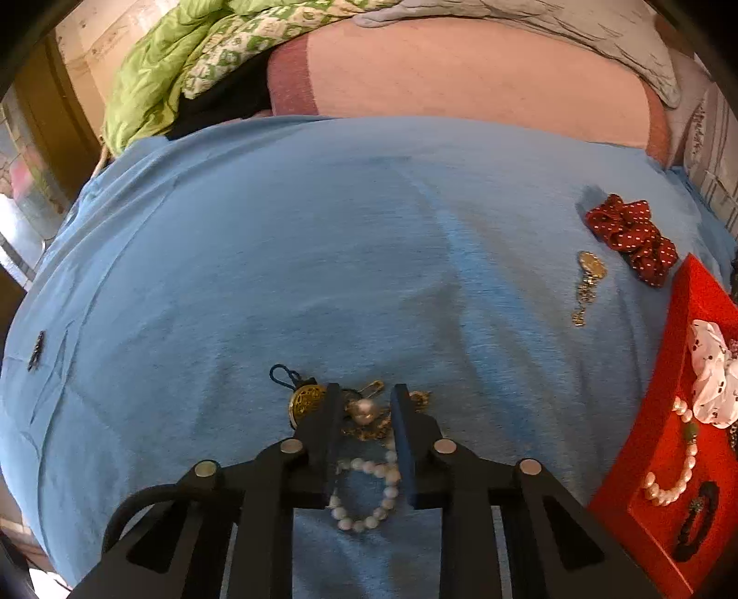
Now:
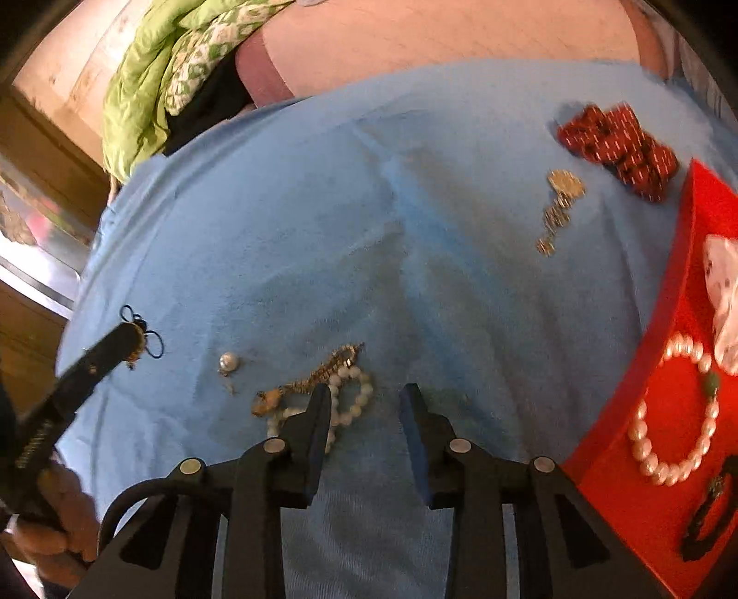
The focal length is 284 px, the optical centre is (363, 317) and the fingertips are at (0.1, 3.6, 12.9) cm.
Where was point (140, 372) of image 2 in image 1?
[112, 381]
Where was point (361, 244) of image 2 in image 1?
[415, 291]
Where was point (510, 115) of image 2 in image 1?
[545, 190]
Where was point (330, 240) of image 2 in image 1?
[379, 279]
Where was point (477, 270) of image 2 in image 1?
[530, 334]
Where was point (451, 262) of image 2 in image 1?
[508, 323]
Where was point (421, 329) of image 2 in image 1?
[483, 386]
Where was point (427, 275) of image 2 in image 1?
[487, 333]
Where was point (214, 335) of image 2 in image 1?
[225, 358]
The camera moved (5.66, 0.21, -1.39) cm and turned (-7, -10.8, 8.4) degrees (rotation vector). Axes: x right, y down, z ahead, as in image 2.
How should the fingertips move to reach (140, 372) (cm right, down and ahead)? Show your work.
Same point in image 1: (112, 381)
Lens distortion: large, but it has little effect on this depth
Corrected for the turn = (112, 381) rotated by (7, 10.8, -8.4) degrees = (206, 367)
Disparity in x = 206 - 140 = 66 px
Pixels from centre = 206 - 363 = -157 px
Depth = (focal length * move right - pixels from centre * move ahead) / disparity = (284 * 5.66 - (-157) * (-1.39)) / 66 = (1607.44 - 218.23) / 66 = 1389.21 / 66 = 21.0 cm
Right of the camera ≈ -21.9 cm
Down from the camera ≈ 5.4 cm
From the fingertips = (right, down, depth) - fingertips = (-21.9, 5.4, 21.0) - (0.1, 3.6, 12.9) = (-22.0, 1.8, 8.1) cm
Between the fingers? no
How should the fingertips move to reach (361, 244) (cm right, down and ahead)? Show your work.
Same point in image 1: (415, 291)
Lens distortion: small
Corrected for the turn = (415, 291) rotated by (7, 10.8, -8.4) degrees = (467, 241)
Disparity in x = 467 - 361 = 106 px
Pixels from centre = 467 - 363 = 104 px
Depth = (focal length * move right - pixels from centre * move ahead) / disparity = (284 * 5.66 - 104 * (-1.39)) / 106 = (1607.44 - (-144.56)) / 106 = 1752 / 106 = 16.5 cm
Right of the camera = (x - centre x) * depth / focal length = (361 - 363) * 16.5 / 284 = -0.1 cm
Down from the camera = (y - centre y) * depth / focal length = (244 - 317) * 16.5 / 284 = -4.2 cm
From the fingertips = (right, down, depth) - fingertips = (-0.1, -4.2, 16.5) - (0.1, 3.6, 12.9) = (-0.2, -7.8, 3.6) cm
Between the fingers? no
